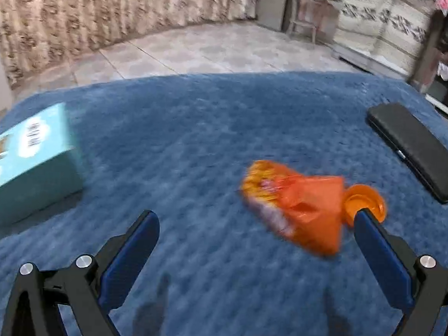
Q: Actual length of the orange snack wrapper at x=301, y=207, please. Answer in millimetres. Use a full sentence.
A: Taking its longest dimension, the orange snack wrapper at x=301, y=207 measures about 74 mm.
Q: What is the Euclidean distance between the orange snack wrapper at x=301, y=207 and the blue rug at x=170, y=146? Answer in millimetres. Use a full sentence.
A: The orange snack wrapper at x=301, y=207 and the blue rug at x=170, y=146 sit about 126 mm from each other.
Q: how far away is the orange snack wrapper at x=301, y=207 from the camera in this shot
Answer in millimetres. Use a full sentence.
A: Along the camera's viewing axis, the orange snack wrapper at x=301, y=207 is 163 mm out.
